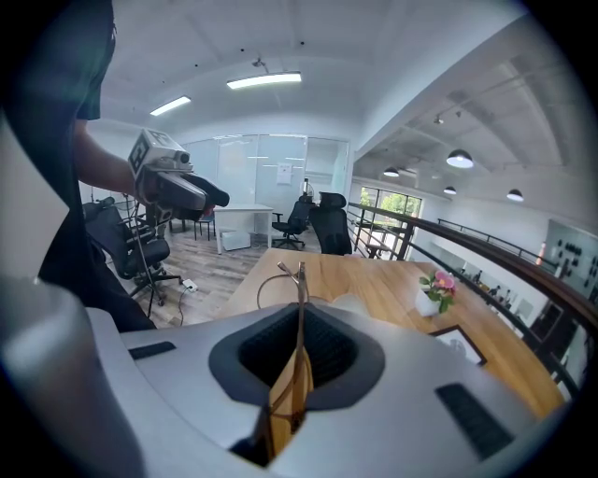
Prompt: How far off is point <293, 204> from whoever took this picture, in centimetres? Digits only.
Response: 313.4

